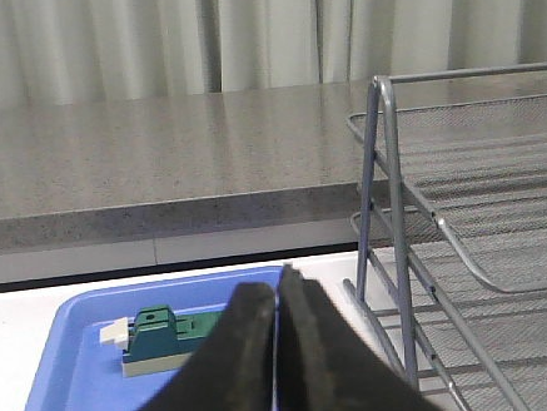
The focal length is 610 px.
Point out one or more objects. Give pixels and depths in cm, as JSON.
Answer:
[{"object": "rack", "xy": [498, 218], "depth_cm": 52.4}, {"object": "grey counter", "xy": [61, 176], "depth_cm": 84.2}, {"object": "green block", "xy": [167, 337], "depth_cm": 57.0}]

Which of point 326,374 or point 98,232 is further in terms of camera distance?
point 98,232

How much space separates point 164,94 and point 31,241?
63.7 cm

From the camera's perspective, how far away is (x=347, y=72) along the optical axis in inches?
51.68

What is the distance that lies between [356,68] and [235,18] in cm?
27.8

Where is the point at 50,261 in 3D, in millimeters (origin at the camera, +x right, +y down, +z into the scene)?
(-267, 66, 743)

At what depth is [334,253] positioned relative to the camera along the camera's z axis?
786 millimetres

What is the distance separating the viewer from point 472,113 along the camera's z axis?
27.14 inches

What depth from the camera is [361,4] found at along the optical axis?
1.245 m

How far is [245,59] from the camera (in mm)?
1282

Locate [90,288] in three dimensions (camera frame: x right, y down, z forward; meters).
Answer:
(-0.216, 0.098, 0.732)

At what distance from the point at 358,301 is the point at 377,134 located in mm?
192

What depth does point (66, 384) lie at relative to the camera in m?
0.566

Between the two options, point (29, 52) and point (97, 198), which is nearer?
point (97, 198)

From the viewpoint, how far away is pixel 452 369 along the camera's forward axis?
1.750ft

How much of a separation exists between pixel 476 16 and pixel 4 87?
3.309ft

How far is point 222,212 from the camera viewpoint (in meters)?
0.742

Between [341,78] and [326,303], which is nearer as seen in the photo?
[326,303]
